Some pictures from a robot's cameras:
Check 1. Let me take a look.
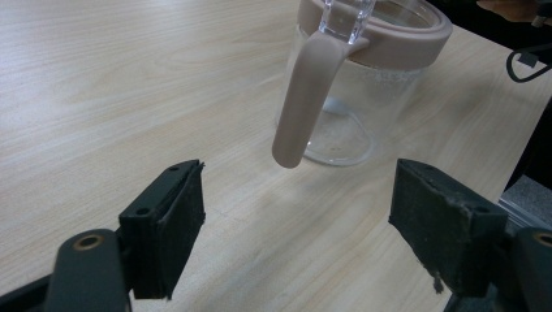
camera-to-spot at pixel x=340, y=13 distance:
11.2 centimeters
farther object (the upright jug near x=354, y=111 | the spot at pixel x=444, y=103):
The spot at pixel x=444, y=103
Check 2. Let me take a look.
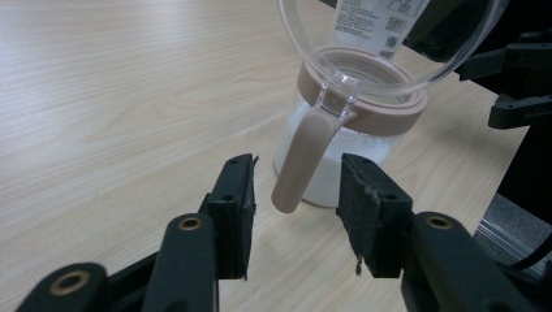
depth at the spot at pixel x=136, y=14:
37.1 centimeters
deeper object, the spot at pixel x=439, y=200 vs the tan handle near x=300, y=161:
The spot at pixel x=439, y=200
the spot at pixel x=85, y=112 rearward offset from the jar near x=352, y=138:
6.4 centimeters
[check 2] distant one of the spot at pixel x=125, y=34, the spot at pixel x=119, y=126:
The spot at pixel x=125, y=34
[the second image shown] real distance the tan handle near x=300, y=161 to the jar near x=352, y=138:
3.7 centimeters
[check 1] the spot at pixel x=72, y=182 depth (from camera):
14.9 centimeters
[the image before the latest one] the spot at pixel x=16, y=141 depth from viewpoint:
16.0 centimeters
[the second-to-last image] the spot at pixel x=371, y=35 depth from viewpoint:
12.2 centimeters
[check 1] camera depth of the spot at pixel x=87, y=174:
15.4 centimeters
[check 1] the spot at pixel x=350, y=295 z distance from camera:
13.4 centimeters
